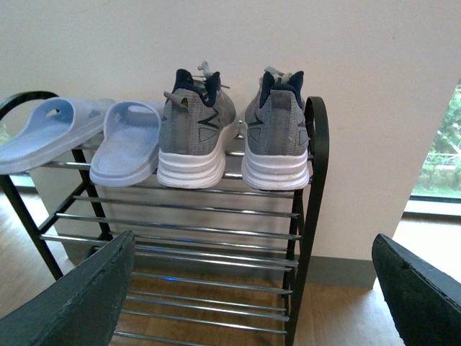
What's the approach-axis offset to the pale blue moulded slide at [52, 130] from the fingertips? 33.7 cm
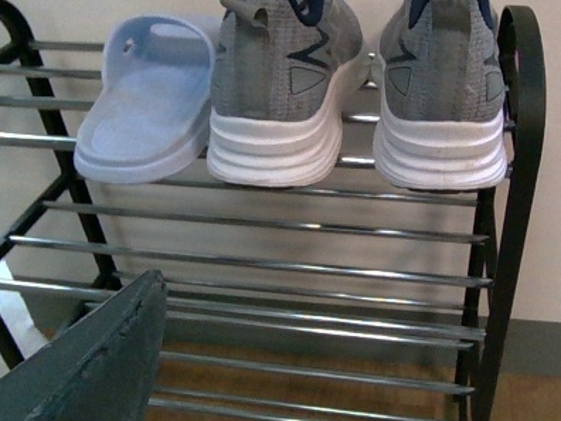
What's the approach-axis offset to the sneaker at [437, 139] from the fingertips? 22.2 cm
